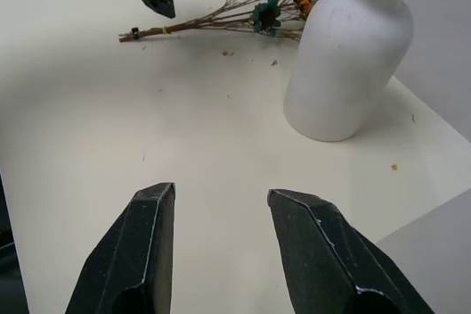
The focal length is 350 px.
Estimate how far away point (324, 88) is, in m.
0.28
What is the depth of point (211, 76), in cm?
36.6
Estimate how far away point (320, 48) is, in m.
0.27
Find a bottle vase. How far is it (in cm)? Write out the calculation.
Position in the image: (348, 48)
Opposite edges: (305, 23), (398, 65)
Size in the image = √((398 − 305)² + (65 − 23)²) = 102 px
True size ≈ 7.6 cm
Distance from the camera = focal length × true size ÷ size in the image = 350 × 7.6 ÷ 102 = 26.1 cm
